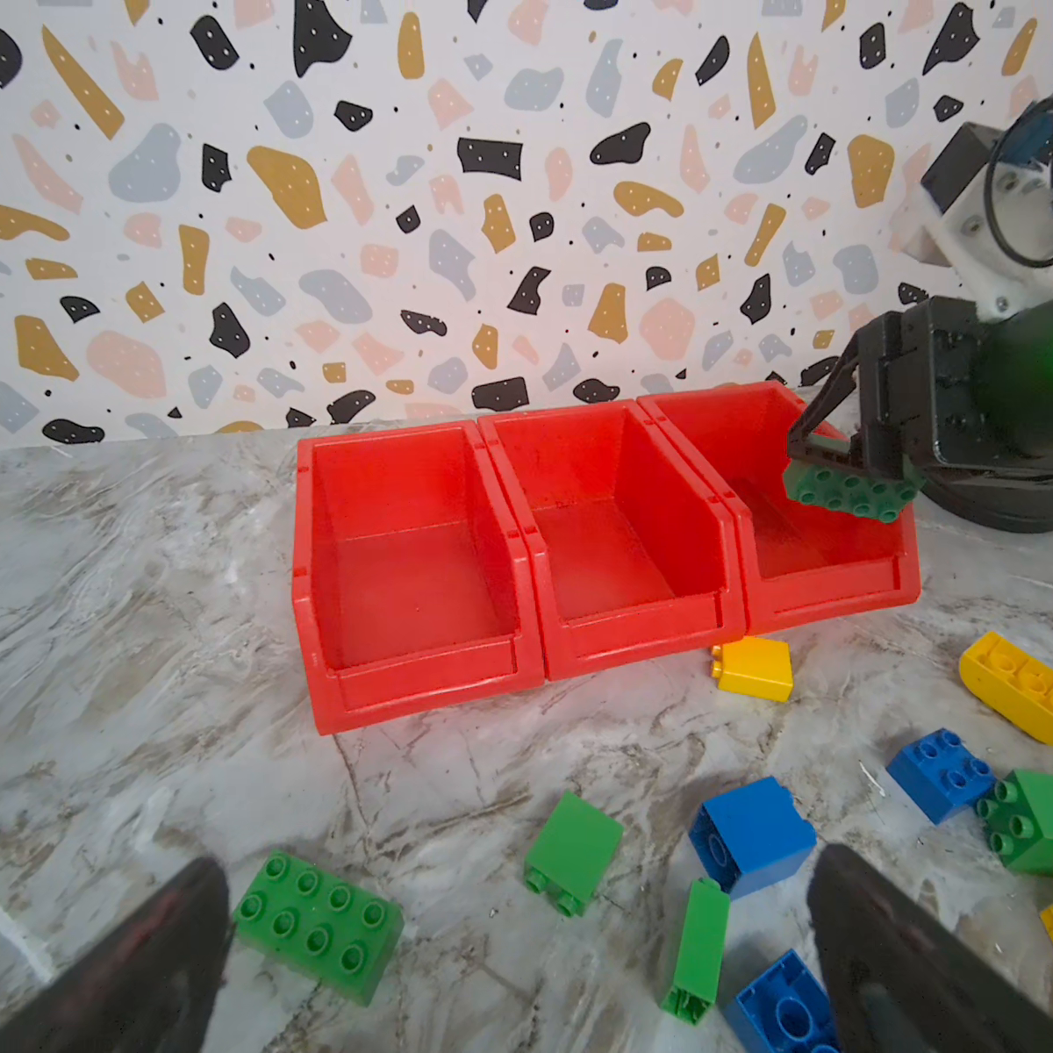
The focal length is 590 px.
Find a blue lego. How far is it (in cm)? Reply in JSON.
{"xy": [752, 839], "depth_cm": 25.7}
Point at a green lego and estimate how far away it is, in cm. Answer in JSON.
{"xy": [570, 853], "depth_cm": 26.7}
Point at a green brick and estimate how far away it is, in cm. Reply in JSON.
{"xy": [308, 919], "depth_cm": 24.4}
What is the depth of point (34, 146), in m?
0.414
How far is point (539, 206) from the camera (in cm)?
50.2
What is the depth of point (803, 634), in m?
0.379
